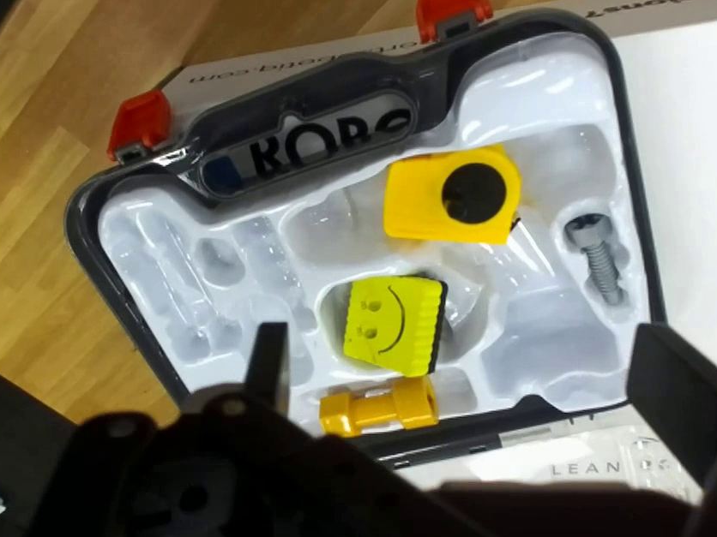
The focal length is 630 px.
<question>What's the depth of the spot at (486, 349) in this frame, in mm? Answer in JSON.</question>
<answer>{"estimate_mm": 353}</answer>
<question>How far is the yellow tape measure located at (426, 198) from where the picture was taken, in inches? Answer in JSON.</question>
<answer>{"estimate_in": 11.7}</answer>
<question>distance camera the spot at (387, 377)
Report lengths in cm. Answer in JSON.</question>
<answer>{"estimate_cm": 35.5}</answer>
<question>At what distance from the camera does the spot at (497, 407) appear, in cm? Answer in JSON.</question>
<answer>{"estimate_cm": 36.8}</answer>
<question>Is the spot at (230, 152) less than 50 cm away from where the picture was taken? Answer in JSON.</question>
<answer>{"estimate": true}</answer>
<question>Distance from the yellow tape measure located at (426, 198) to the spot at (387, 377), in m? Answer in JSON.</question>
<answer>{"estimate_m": 0.112}</answer>
